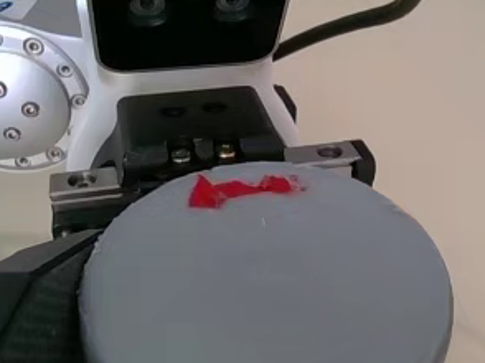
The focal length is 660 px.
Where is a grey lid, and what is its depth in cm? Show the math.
Position in the image: (268, 330)
Endpoints: (83, 321), (451, 321)
Size in the image = 451 − 83 = 368 px
Actual size ≈ 4.6 cm
Depth = focal length × actual size ÷ size in the image = 660 × 4.6 ÷ 368 = 8.2 cm
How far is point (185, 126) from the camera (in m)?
0.16
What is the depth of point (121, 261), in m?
0.09
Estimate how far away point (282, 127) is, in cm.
17.5
